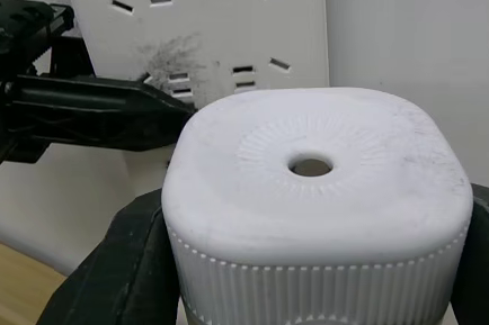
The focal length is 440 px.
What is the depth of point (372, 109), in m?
0.100
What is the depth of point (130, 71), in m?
0.178
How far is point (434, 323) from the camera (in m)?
0.079
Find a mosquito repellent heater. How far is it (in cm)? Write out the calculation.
Location: (316, 206)
Opposite edges: (171, 246), (465, 238)
Apparent span = sqrt((465 - 171)^2 + (246 - 238)^2) = 294 px
Real span: about 4.9 cm
Depth = focal length * real span / apparent span = 440 * 4.9 / 294 = 7.3 cm
